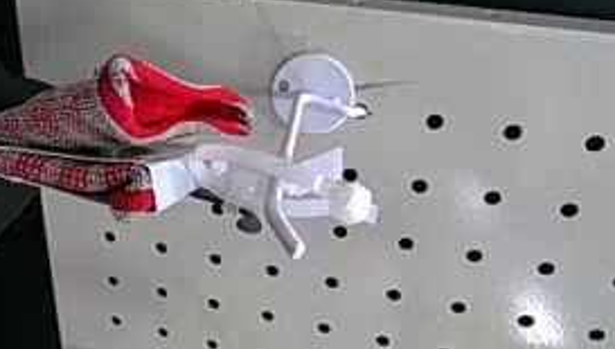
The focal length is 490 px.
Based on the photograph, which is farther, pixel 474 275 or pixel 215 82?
pixel 474 275

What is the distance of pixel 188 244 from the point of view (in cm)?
24.1

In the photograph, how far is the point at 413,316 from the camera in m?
0.240

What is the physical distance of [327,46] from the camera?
7.49 inches

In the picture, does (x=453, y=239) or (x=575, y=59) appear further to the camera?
(x=453, y=239)

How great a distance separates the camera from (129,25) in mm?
197

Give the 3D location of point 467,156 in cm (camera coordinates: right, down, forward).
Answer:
(6.3, -0.8, 20.3)

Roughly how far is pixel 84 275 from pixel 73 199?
48 millimetres

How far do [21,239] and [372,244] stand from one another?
0.211 metres

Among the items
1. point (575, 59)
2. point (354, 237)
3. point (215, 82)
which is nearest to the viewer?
point (575, 59)

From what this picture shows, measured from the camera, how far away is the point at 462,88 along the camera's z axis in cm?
19.1

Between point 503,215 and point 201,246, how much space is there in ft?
0.449

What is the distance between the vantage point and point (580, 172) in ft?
0.656

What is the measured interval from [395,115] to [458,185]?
4.0cm

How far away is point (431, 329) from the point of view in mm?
242

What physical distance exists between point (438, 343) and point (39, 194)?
21.6cm

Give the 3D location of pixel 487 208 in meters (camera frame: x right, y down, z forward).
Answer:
(0.073, 0.014, 0.211)

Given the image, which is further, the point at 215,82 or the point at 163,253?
the point at 163,253

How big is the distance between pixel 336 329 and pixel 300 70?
133mm

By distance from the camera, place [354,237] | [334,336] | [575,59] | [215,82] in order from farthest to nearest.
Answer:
[334,336] > [354,237] > [215,82] > [575,59]

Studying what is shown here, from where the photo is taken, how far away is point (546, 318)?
0.231 meters

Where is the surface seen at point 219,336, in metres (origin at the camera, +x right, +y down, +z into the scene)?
(-0.048, 0.088, 0.264)

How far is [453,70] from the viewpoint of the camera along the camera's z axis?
0.620 feet
